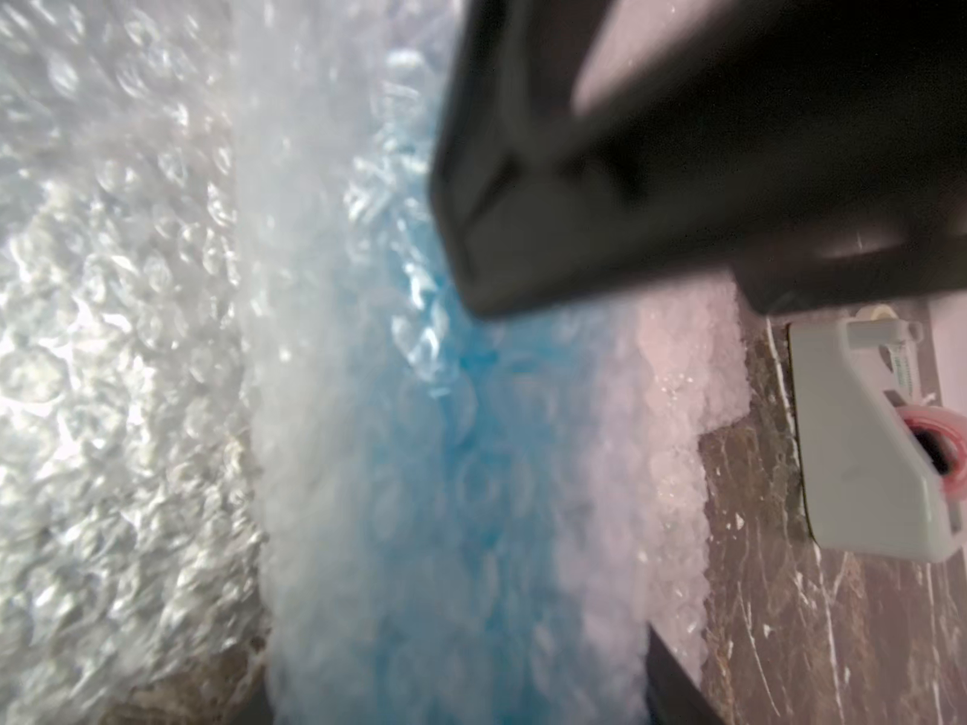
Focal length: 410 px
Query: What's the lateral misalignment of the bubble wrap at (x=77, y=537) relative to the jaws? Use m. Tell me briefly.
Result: Just about 0.075 meters to the left.
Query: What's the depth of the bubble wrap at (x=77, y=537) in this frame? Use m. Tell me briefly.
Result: Depth: 0.076 meters.
